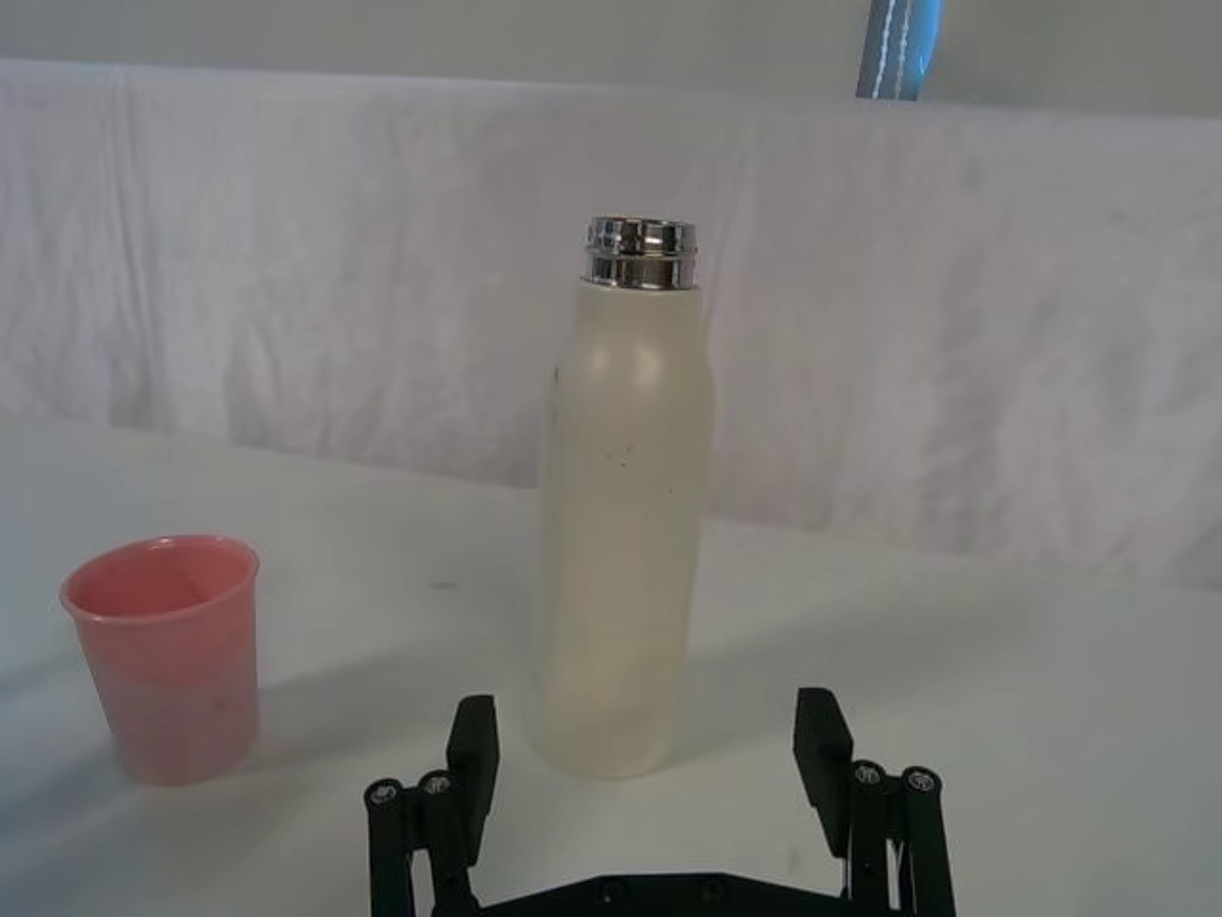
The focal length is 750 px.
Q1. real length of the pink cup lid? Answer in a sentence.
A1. Physically, the pink cup lid is about 10.0 centimetres in length.

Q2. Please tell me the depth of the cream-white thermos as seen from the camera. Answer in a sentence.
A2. Judging by eye, the cream-white thermos is 27.9 centimetres from the camera.

